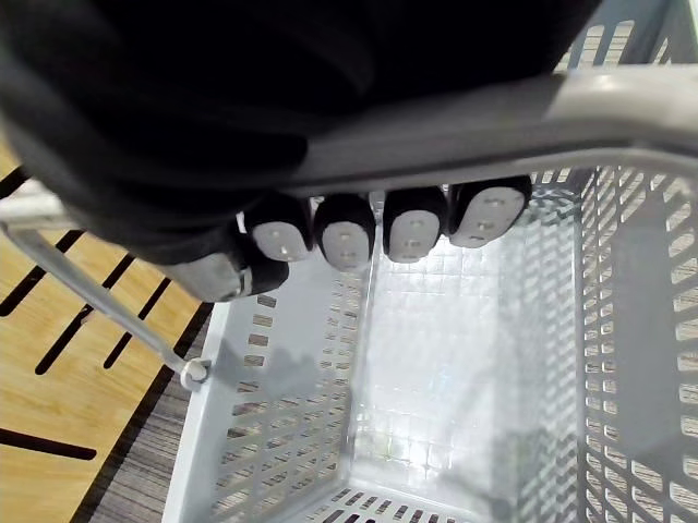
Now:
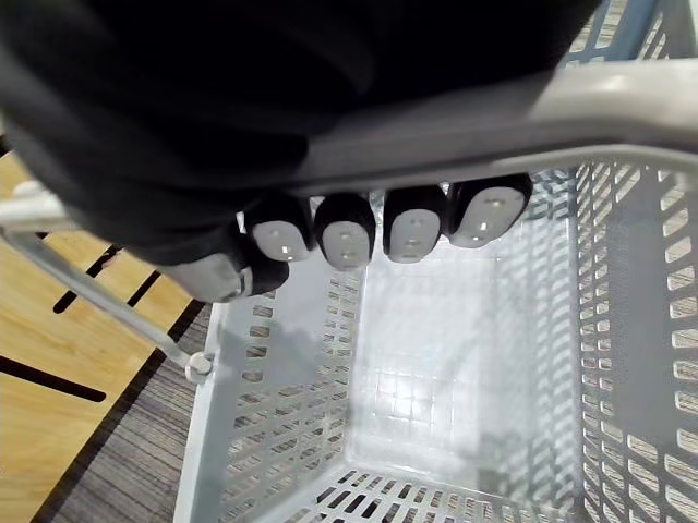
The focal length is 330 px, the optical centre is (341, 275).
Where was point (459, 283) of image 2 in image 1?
[427, 299]
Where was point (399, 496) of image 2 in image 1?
[394, 517]
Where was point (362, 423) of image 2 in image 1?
[352, 448]
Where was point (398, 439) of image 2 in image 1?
[388, 459]
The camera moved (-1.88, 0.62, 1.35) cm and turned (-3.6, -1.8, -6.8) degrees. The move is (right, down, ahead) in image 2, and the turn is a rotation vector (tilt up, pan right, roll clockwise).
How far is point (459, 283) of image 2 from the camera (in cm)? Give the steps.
Same point in image 1: (427, 299)
Lens distortion: small
With the camera's turn undone = (427, 299) rotated by (3.6, 1.8, 6.8) degrees = (436, 289)
Shift in x = 436 - 459 = -23 px
Pixels from centre = 436 - 341 = 95 px
Depth = (focal length × move right - pixels from centre × move ahead) / shift = (330 × (-1.88) - 95 × 1.35) / (-23) = (-620.4 - 128.25) / (-23) = -748.65 / (-23) = 32.5 cm
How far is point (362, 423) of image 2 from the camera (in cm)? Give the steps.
Same point in image 1: (352, 448)
Lens distortion: small
With the camera's turn undone = (352, 448) rotated by (3.6, 1.8, 6.8) degrees = (343, 423)
Shift in x = 343 - 362 = -19 px
Pixels from centre = 343 - 341 = 2 px
Depth = (focal length × move right - pixels from centre × move ahead) / shift = (330 × (-1.88) - 2 × 1.35) / (-19) = (-620.4 - 2.7) / (-19) = -623.1 / (-19) = 32.8 cm
